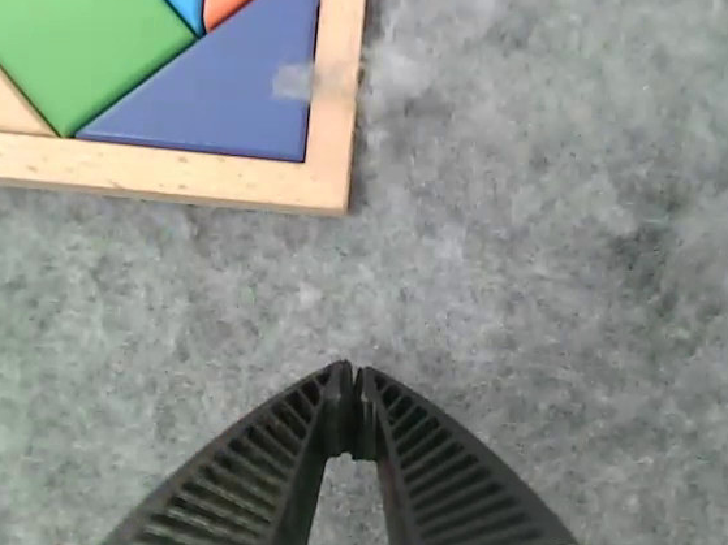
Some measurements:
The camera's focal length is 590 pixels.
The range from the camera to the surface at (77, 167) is 5.0 inches.
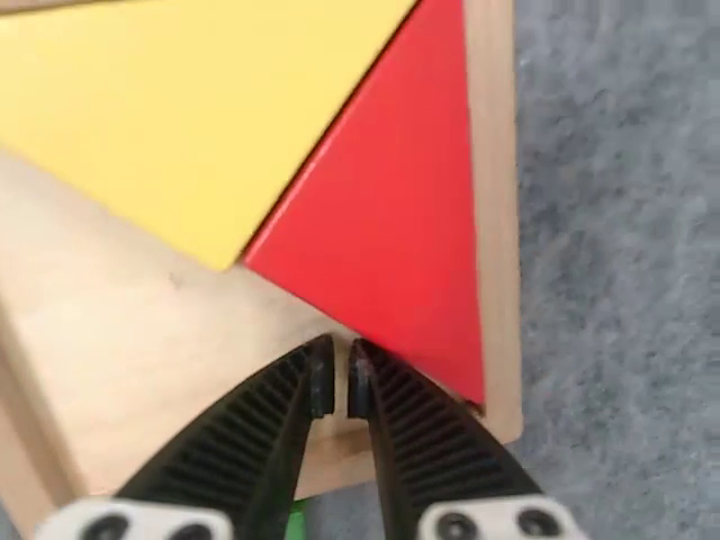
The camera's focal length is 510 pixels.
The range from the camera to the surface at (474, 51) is 4.0 inches.
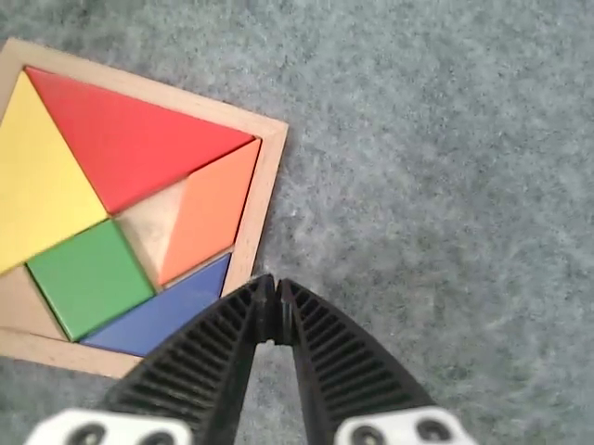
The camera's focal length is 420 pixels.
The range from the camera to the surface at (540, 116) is 8.9 inches.
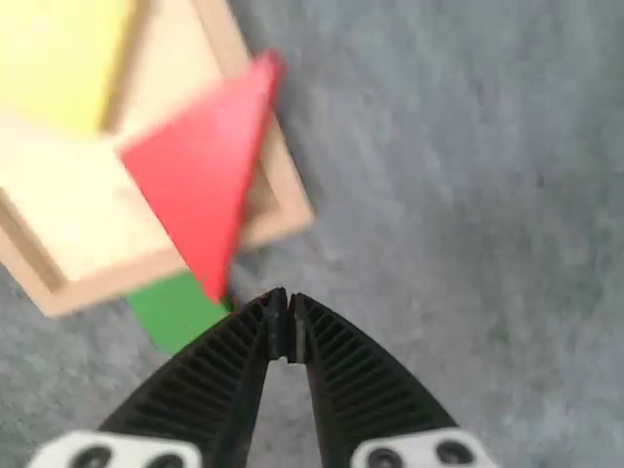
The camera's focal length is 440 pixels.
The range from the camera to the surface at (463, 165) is 6.8 inches.
